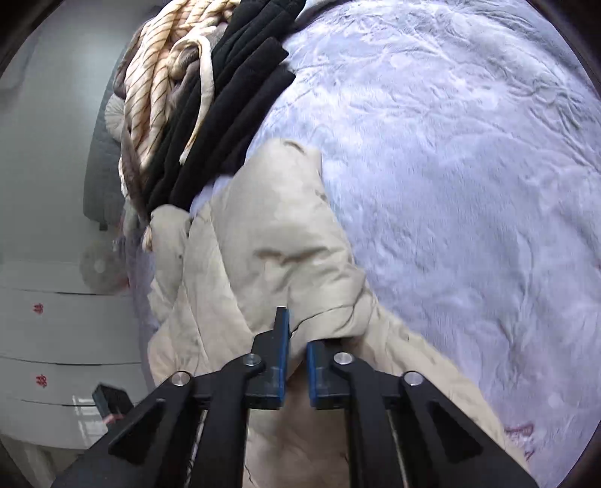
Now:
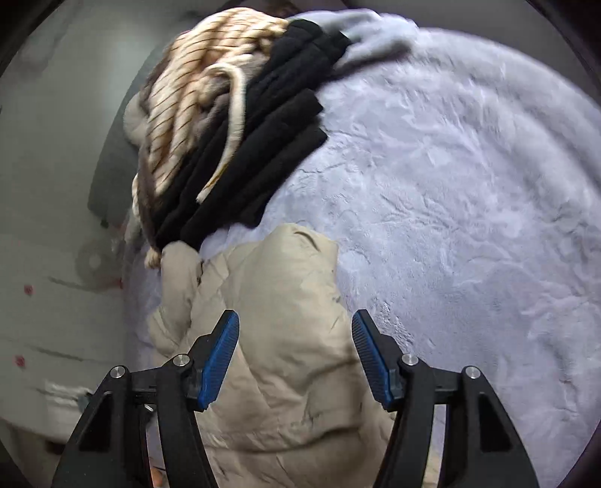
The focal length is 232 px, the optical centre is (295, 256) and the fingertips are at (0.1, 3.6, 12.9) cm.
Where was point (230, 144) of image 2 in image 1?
[204, 101]
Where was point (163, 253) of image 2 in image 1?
[152, 216]
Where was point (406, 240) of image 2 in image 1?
[381, 133]
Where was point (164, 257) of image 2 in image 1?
[152, 219]
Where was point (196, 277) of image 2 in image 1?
[185, 231]
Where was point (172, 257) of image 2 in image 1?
[160, 217]
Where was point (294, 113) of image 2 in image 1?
[260, 59]
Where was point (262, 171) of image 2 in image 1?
[237, 119]
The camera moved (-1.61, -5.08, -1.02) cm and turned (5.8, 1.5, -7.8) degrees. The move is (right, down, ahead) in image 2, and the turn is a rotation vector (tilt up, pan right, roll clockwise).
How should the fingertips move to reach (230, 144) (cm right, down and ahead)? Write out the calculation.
In image 1: (204, 101)
Lens distortion: too large to triangulate
Estimated depth ≈ 27.2 cm
Right of the camera ≈ -8.5 cm
Down from the camera ≈ -14.8 cm
Offset = (right, down, depth) - fingertips = (-8.5, -14.8, 27.2) - (0.1, 3.6, 12.9) = (-8.6, -18.4, 14.3) cm
Is that point where the fingertips would close? no
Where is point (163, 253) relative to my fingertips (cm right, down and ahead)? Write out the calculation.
In image 1: (152, 216)
Lens distortion: too large to triangulate
Estimated depth ≈ 28.7 cm
Right of the camera ≈ -18.3 cm
Down from the camera ≈ -0.4 cm
Offset = (right, down, depth) - fingertips = (-18.3, -0.4, 28.7) - (0.1, 3.6, 12.9) = (-18.4, -4.0, 15.8) cm
Is that point where the fingertips would close? no
